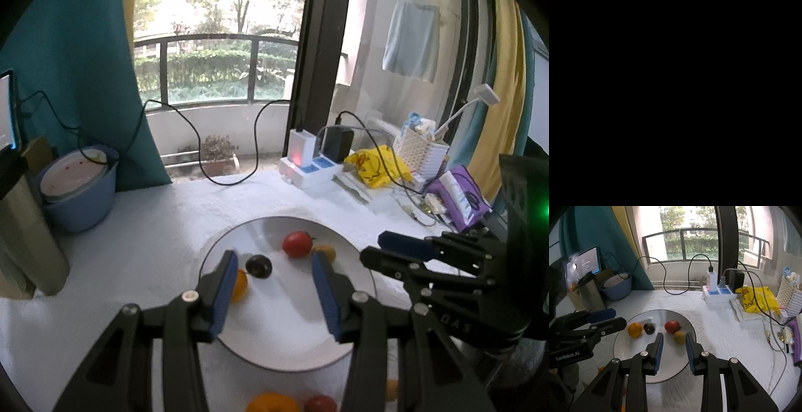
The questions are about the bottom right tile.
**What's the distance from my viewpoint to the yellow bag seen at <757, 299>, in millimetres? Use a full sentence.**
Looking through the camera, the yellow bag seen at <757, 299> is about 171 mm away.

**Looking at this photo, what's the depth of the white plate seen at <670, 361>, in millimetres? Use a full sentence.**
From the lens, the white plate seen at <670, 361> is about 164 mm away.

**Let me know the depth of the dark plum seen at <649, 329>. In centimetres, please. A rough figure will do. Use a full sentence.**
Seen from the camera, the dark plum seen at <649, 329> lies at a depth of 21 cm.

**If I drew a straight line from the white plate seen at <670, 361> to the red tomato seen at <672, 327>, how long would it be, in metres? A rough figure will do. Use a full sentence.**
The real-world distance between the white plate seen at <670, 361> and the red tomato seen at <672, 327> is approximately 0.07 m.

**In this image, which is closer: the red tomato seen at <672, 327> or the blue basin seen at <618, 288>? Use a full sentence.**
When the red tomato seen at <672, 327> and the blue basin seen at <618, 288> are compared by distance to the camera, the closer is the red tomato.

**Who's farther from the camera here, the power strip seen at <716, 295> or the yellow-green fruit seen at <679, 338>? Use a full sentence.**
Between the yellow-green fruit seen at <679, 338> and the power strip seen at <716, 295>, the one that lies farther from the camera is the power strip.

